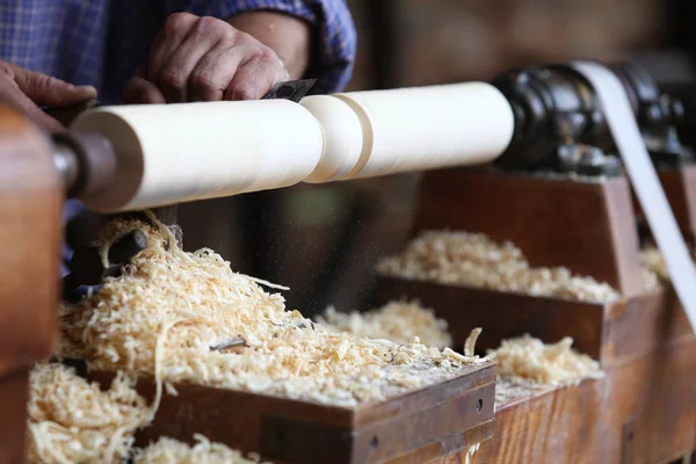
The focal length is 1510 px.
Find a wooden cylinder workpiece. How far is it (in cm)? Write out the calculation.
Pixel: (294, 142)
Endpoints: (71, 128), (513, 121)
Apparent size = sqrt((513 - 71)^2 + (128 - 121)^2) = 442 px
Real size ≈ 37.0 cm
Distance = focal length * real size / apparent size = 1510 * 37.0 / 442 = 126.4 cm
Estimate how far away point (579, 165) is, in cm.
188.2
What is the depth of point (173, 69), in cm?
141.3
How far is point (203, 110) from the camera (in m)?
1.201
